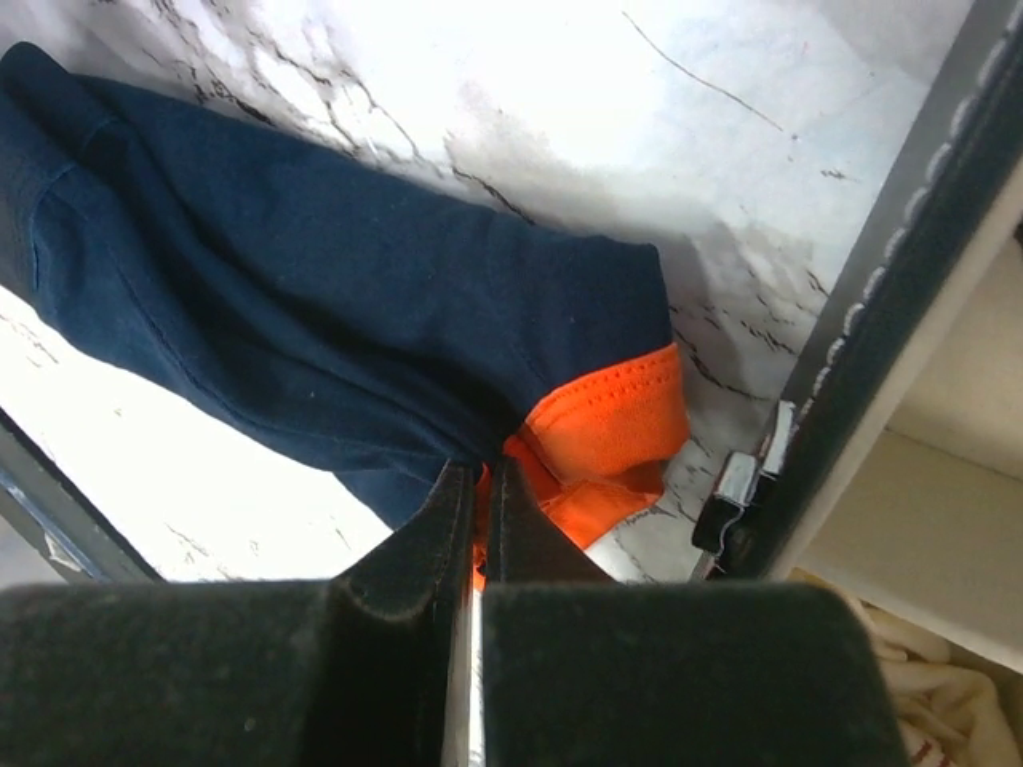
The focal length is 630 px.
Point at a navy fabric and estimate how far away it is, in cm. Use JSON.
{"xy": [374, 323], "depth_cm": 15.8}
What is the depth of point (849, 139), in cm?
10.5
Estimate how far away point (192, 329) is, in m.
0.167
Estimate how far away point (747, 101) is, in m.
0.109
